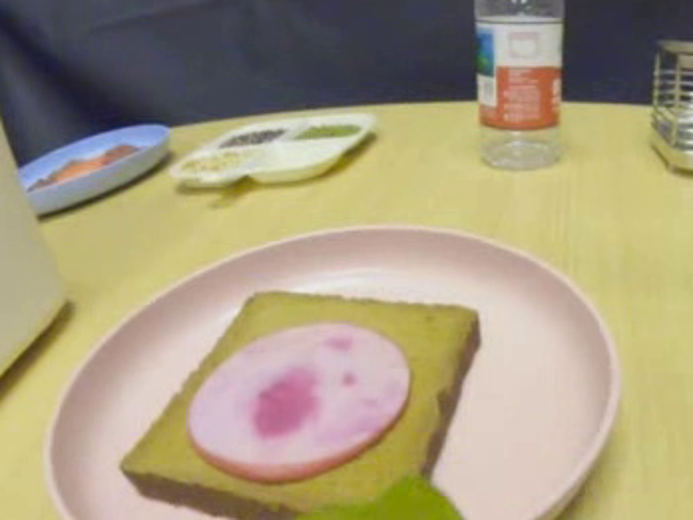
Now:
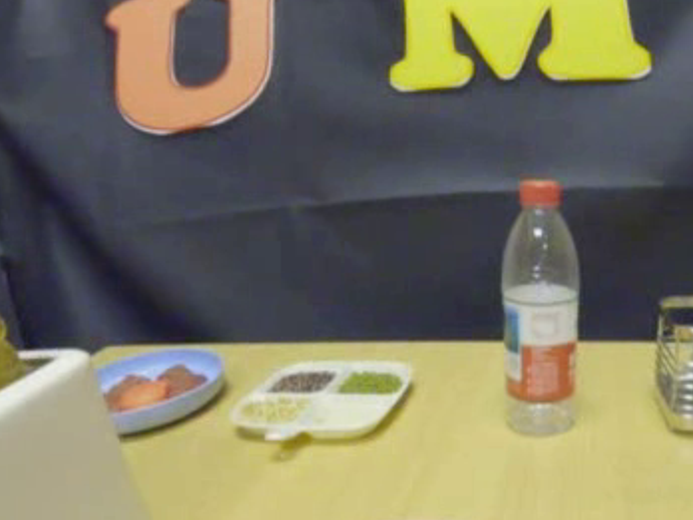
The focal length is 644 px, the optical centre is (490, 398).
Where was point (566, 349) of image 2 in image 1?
[548, 75]
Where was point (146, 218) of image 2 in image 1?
[96, 24]
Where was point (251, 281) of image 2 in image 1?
[206, 72]
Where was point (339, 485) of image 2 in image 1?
[281, 221]
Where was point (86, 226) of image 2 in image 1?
[35, 43]
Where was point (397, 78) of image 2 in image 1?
out of view
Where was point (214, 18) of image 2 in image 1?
out of view
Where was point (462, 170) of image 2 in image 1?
out of view
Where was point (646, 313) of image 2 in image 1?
[637, 94]
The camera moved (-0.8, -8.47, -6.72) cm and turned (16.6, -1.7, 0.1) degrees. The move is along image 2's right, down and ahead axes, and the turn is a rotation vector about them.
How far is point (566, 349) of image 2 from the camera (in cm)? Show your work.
Match in image 1: (548, 75)
Lens distortion: too large to triangulate
Depth by eye ≈ 51.4 cm
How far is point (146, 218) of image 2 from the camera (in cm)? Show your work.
Match in image 1: (96, 24)
Lens distortion: too large to triangulate
Depth by eye ≈ 84.9 cm
